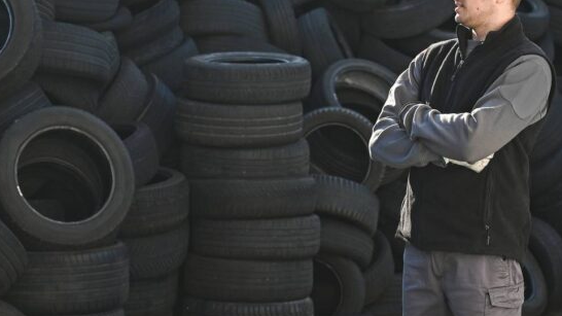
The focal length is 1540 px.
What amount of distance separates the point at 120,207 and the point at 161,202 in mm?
495

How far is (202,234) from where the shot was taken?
26.5 feet

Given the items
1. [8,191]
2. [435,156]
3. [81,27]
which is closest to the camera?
[435,156]

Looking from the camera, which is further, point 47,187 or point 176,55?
point 176,55

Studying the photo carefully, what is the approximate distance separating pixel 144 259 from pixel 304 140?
43.4 inches

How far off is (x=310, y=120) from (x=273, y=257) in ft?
3.89

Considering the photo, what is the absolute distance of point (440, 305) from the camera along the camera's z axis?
544 centimetres

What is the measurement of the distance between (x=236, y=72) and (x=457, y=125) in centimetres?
286

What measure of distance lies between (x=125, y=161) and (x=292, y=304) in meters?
1.21

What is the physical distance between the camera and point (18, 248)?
6886mm

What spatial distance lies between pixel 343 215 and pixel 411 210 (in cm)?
299

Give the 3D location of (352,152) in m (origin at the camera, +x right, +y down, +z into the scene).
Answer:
(0.43, -0.03, 9.28)

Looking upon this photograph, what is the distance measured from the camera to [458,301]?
5.33 m

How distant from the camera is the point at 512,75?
5307 mm

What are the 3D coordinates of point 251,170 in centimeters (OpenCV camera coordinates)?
(-15, 6, 800)

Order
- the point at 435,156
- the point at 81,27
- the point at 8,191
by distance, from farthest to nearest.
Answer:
the point at 81,27, the point at 8,191, the point at 435,156

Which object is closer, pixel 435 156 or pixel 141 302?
pixel 435 156

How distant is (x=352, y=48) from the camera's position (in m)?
10.4

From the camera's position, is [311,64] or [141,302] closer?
[141,302]

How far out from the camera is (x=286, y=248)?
26.1 ft

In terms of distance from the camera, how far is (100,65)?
8.26m

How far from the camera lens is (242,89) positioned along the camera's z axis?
7.98 meters

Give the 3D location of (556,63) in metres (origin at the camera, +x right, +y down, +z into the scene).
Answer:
(2.00, -0.69, 11.09)
